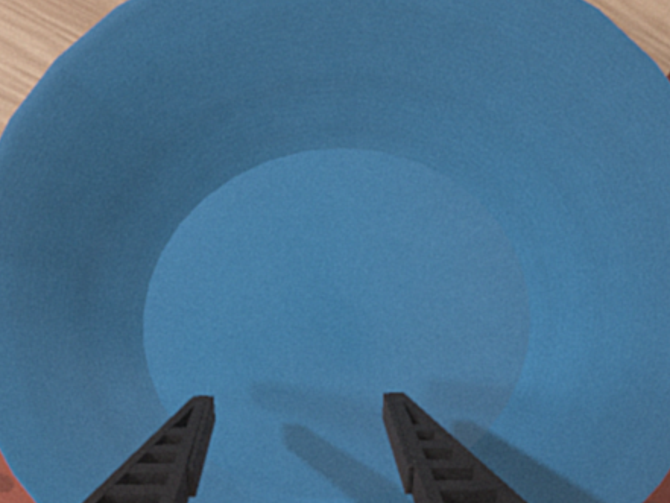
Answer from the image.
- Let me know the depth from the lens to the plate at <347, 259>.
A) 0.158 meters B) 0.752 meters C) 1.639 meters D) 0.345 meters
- A)
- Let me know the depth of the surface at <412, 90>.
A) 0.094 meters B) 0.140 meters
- B)
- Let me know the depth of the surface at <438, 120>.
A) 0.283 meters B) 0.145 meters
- B)
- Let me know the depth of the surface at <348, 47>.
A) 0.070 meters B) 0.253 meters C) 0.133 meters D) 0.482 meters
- C)
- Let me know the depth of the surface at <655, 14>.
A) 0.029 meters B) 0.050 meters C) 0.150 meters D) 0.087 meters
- C)
